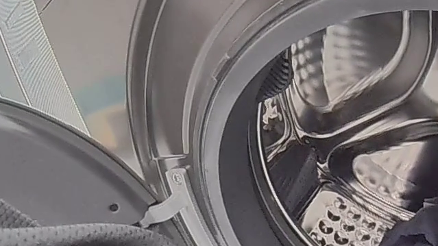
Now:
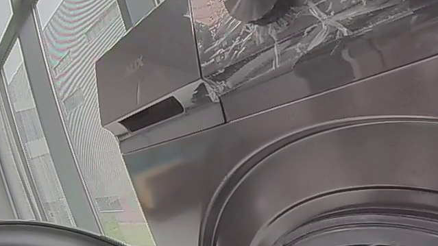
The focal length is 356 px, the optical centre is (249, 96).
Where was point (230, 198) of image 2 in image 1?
[162, 13]
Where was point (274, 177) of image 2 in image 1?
out of view
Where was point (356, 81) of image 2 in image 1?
out of view
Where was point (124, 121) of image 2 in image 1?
out of view
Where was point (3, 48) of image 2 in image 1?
out of view
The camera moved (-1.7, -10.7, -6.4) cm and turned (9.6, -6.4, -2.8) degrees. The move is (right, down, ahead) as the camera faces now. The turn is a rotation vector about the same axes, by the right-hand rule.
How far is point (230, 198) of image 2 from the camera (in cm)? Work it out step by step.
Same point in image 1: (162, 13)
Lens distortion: small
With the camera's turn undone = (162, 13) rotated by (-9.6, 6.4, 2.8) degrees = (207, 72)
Disparity in y = 72 - 198 = -126 px
Pixels from centre = 72 - 96 = -24 px
Depth = (focal length * move down - pixels from centre * move ahead) / disparity = (356 * (-10.7) - (-24) * (-6.4)) / (-126) = (-3809.2 - 153.6) / (-126) = -3962.8 / (-126) = 31.5 cm
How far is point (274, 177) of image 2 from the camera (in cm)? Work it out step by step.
Same point in image 1: out of view, so can't triangulate
Depth ≈ 27.1 cm
